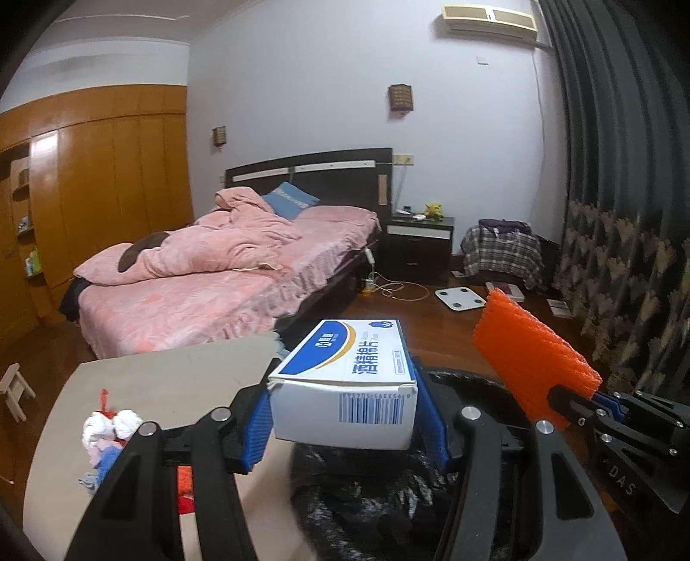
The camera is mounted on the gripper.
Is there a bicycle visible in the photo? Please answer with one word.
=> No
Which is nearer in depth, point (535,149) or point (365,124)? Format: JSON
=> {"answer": "point (535,149)"}
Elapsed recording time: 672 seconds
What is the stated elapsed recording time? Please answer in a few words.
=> 672 seconds
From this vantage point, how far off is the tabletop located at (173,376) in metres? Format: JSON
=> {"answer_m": 0.42}
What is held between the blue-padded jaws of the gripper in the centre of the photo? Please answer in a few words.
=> A white and blue box
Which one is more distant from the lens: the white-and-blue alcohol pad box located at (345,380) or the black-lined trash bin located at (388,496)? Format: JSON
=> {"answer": "black-lined trash bin"}
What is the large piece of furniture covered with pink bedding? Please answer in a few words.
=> A bed
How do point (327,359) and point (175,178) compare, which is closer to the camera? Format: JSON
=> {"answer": "point (327,359)"}
